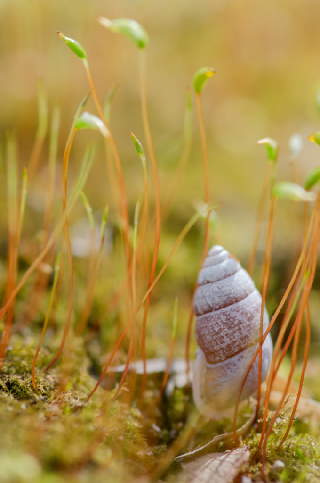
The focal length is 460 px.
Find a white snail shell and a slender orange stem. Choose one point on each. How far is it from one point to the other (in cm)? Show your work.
White snail shell: at (227, 335), depth ~ 2.7 cm
Slender orange stem: at (156, 199), depth ~ 2.8 cm
Offset across the image ~ 0.9 cm
Depth offset = 2.8 - 2.7 = 0.1 cm
Total distance = sqrt(offset across the image**2 + depth offset**2) = sqrt(0.9**2 + 0.1**2) = 0.9 cm
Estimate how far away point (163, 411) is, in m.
0.030
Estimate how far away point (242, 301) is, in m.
0.027
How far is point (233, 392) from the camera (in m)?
0.027
